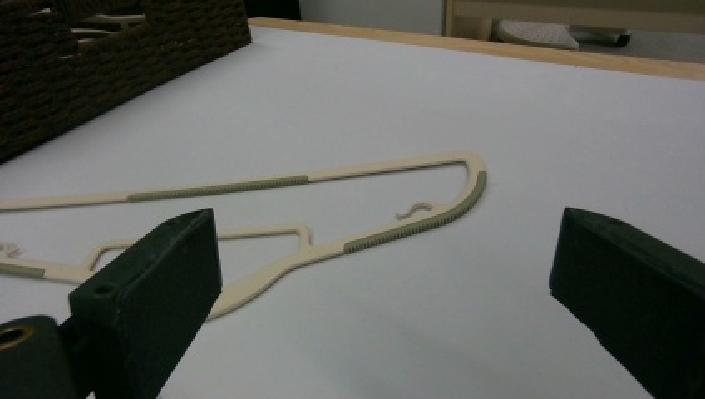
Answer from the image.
Of the surface at (311, 60) and the surface at (576, 44), which lies nearer to the camera?
It's the surface at (311, 60).

Guess how far the surface at (17, 118) is from the lens. A rough figure will do.
It's about 14 in away.

What's the z-distance of the surface at (438, 381) from the camera? A rough figure will do.
I'd say 6 in.

Check: the surface at (449, 98) nearer than 20 in to camera?
yes

the camera and the surface at (210, 152) more than 23 in apart?
no

